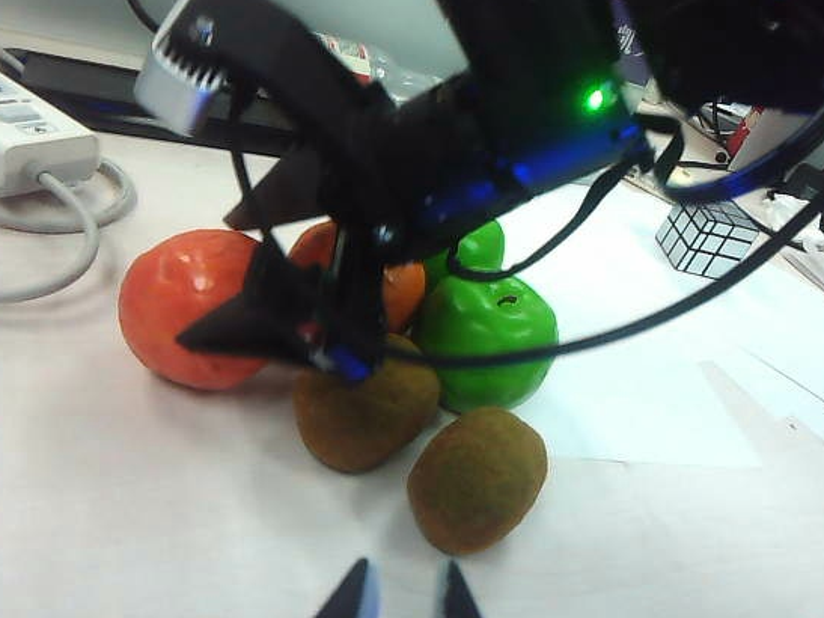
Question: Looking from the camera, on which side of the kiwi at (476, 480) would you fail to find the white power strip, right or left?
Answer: right

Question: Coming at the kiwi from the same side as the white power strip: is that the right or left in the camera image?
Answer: left

